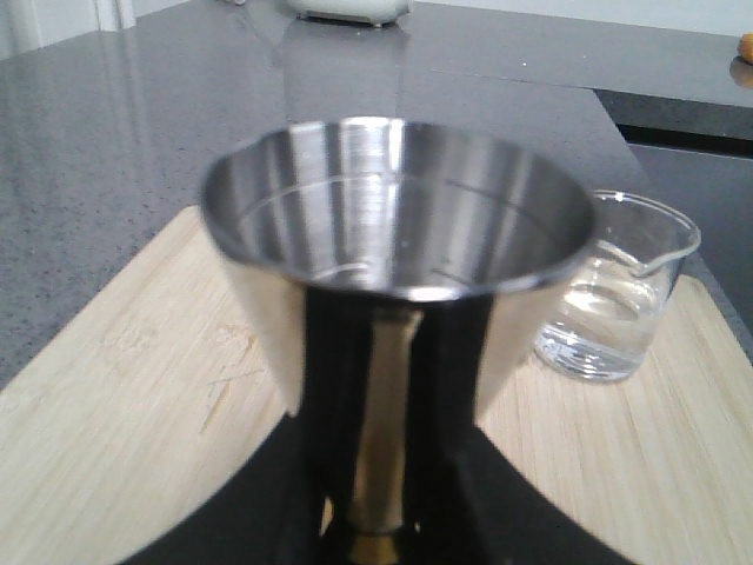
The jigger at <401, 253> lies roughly 4.3 cm from the fingertips.
